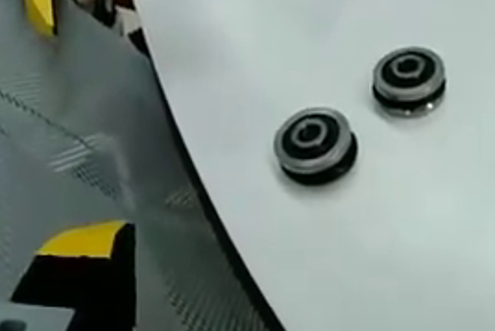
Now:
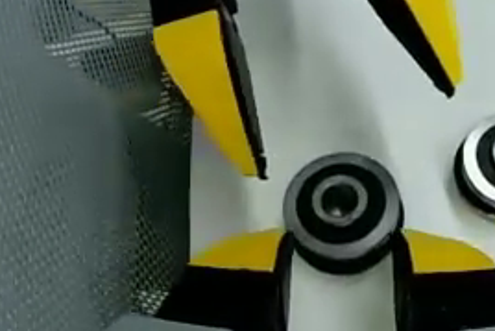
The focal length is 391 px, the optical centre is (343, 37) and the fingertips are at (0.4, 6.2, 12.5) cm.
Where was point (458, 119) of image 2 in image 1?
[367, 73]
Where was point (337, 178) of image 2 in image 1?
[304, 122]
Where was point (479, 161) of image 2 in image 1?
[386, 80]
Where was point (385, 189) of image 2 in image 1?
[336, 119]
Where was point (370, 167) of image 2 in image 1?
[320, 110]
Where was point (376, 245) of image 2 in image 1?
[343, 148]
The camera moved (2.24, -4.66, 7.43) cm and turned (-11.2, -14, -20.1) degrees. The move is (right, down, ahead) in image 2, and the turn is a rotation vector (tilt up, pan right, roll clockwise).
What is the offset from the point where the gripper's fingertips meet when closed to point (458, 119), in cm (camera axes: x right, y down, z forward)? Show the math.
Match in image 1: (367, 73)
Lens distortion: small
Without the rotation = (367, 73) rotated by (11.2, 14, 20.1) degrees = (463, 21)
Parallax in y = 21 − 119 = -98 px
Pixels from centre = 21 − 37 = -16 px
Depth = (focal length × move down − pixels from centre × move ahead) ÷ parallax = (391 × (-4.66) − (-16) × 7.43) ÷ (-98) = (-1822.06 − (-118.88)) ÷ (-98) = -1703.18 ÷ (-98) = 17.4 cm
Right of the camera ≈ 5.4 cm
Down from the camera ≈ 3.8 cm
Offset = (right, down, depth) − fingertips = (5.4, 3.8, 17.4) − (0.4, 6.2, 12.5) = (5.0, -2.4, 4.9) cm
If I closed now, would that point be between the fingertips? no
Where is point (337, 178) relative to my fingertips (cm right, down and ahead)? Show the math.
Match in image 1: (304, 122)
Lens distortion: small
Without the rotation = (304, 122) rotated by (11.2, 14, 20.1) degrees = (385, 44)
Parallax in y = 44 − 178 = -134 px
Pixels from centre = 44 − 37 = 7 px
Depth = (focal length × move down − pixels from centre × move ahead) ÷ parallax = (391 × (-4.66) − 7 × 7.43) ÷ (-134) = (-1822.06 − 52.01) ÷ (-134) = -1874.07 ÷ (-134) = 14.0 cm
Right of the camera ≈ -0.2 cm
Down from the camera ≈ 5.3 cm
Offset = (right, down, depth) − fingertips = (-0.2, 5.3, 14.0) − (0.4, 6.2, 12.5) = (-0.6, -0.9, 1.5) cm
If I closed now, would that point be between the fingertips? maybe
